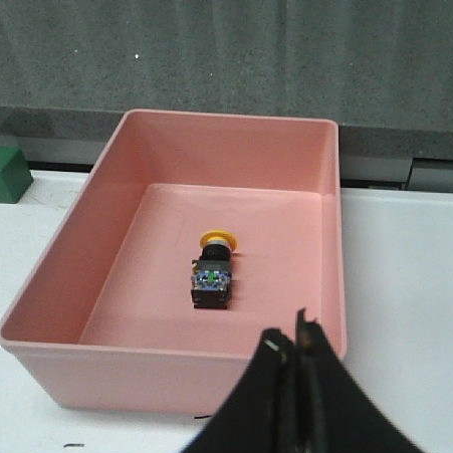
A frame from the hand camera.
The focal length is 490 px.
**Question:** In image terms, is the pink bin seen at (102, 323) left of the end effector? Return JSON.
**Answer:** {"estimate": true}

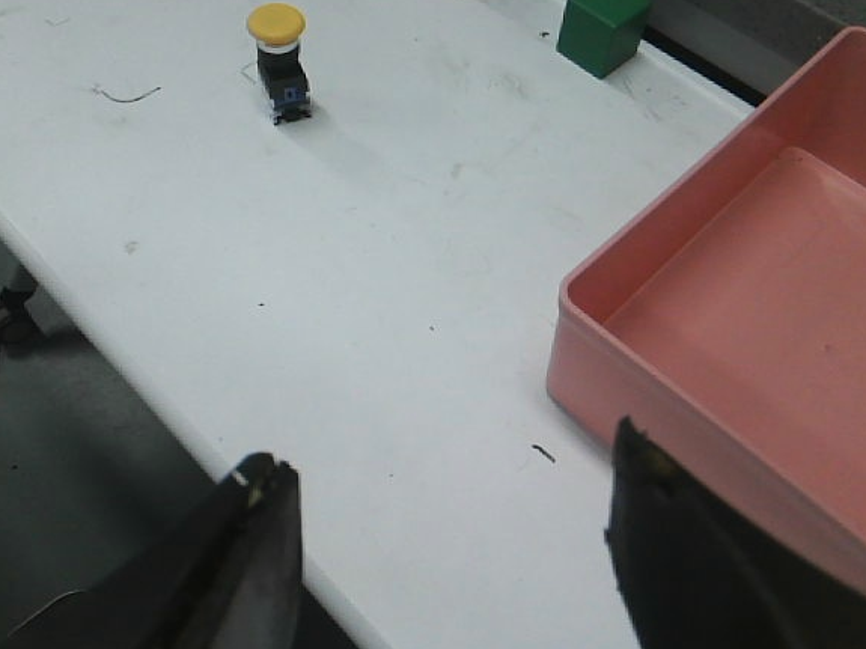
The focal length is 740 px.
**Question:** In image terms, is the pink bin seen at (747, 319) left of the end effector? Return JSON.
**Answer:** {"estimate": false}

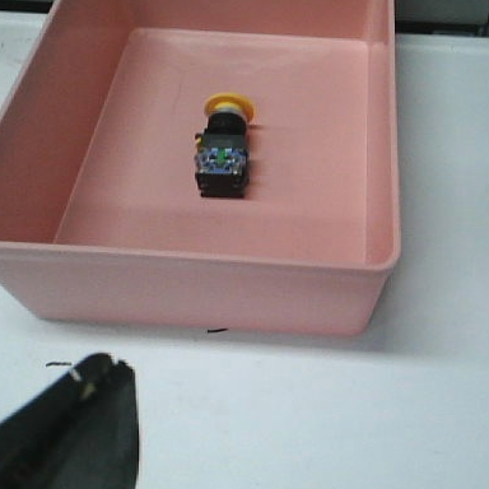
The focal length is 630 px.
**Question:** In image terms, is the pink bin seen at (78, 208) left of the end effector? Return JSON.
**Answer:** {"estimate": true}

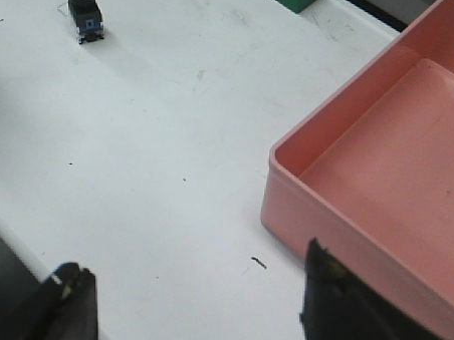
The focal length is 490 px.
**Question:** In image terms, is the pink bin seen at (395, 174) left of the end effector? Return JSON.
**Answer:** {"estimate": false}

